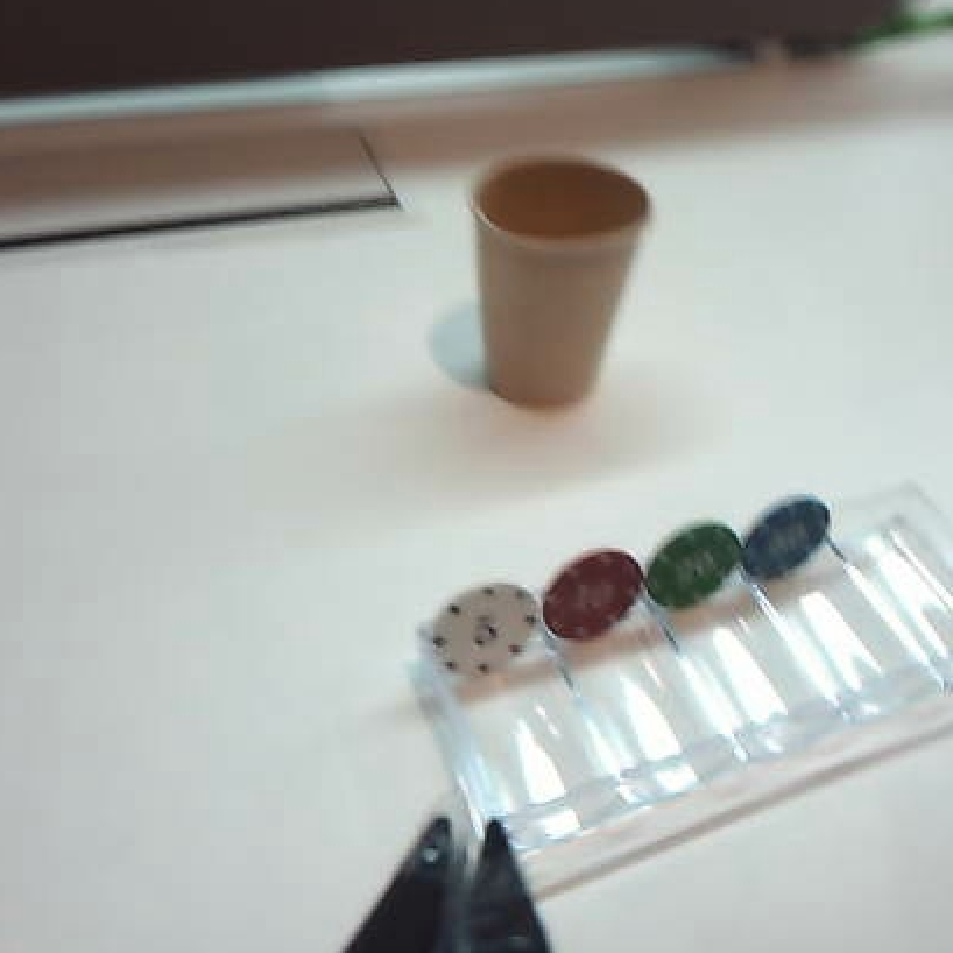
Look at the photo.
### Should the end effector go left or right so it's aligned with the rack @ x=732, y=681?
Right

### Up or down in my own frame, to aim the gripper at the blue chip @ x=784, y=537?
Down

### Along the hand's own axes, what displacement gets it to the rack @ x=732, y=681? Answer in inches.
2.6in right, 6.8in down, 8.5in forward

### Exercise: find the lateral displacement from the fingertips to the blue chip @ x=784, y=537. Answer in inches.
3.5in right

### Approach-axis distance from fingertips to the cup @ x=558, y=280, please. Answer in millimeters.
Roughly 324mm

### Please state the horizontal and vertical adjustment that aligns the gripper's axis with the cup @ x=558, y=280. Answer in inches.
0.1in right, 2.6in down

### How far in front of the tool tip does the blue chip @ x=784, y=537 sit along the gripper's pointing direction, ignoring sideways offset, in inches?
Roughly 10.3in

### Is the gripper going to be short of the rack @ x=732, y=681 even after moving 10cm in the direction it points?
Yes

